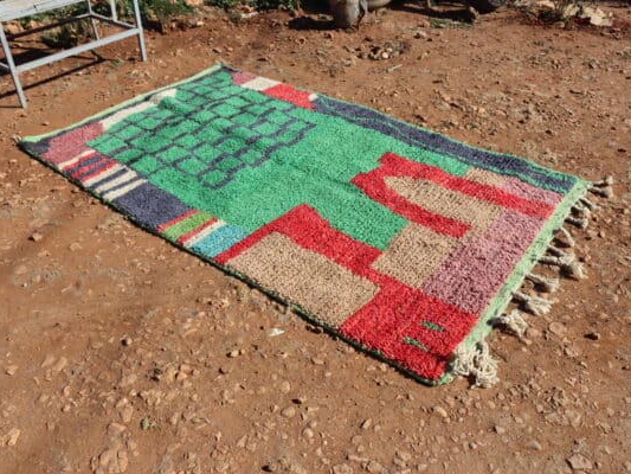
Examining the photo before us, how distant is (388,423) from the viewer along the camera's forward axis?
8.31 ft

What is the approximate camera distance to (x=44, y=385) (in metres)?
2.69

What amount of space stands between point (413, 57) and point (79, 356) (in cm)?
439

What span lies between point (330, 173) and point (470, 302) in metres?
1.47

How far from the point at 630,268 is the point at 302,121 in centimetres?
259

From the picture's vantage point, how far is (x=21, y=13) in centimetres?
464

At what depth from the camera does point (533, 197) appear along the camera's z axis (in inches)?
150

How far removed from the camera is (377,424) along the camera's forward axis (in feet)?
8.30

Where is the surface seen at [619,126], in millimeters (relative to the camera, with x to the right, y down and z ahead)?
(2385, -868, 4621)

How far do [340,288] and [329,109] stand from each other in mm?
2171

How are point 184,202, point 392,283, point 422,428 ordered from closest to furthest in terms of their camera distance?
point 422,428 < point 392,283 < point 184,202

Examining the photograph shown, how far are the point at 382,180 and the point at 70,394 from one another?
2335 mm

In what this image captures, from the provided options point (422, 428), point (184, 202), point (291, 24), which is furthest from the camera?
point (291, 24)

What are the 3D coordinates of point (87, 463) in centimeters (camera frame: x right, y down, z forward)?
(-93, 92, 238)

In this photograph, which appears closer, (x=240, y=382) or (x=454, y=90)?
(x=240, y=382)

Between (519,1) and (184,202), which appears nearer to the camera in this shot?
(184,202)

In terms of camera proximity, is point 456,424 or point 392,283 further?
point 392,283

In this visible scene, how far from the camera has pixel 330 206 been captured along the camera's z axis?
12.4ft

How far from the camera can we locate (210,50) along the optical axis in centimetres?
607

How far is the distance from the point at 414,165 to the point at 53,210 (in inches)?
96.6

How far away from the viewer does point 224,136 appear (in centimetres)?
452

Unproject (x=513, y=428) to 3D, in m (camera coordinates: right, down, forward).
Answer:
(0.84, 0.81, 2.50)

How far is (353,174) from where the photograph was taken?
406 centimetres
